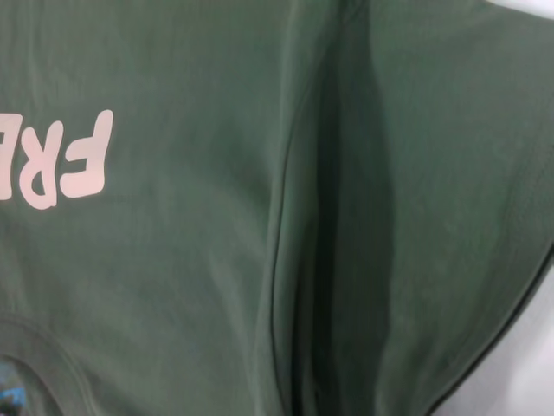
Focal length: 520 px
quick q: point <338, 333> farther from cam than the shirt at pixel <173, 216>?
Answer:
no
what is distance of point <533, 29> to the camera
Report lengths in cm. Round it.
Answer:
19 centimeters
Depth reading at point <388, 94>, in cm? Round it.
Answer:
21 centimeters
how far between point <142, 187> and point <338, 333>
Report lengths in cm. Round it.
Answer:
13 centimeters
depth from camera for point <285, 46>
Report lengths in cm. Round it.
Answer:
23 centimeters
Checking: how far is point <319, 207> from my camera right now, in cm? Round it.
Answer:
22 centimeters
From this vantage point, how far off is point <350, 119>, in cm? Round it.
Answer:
22 centimeters
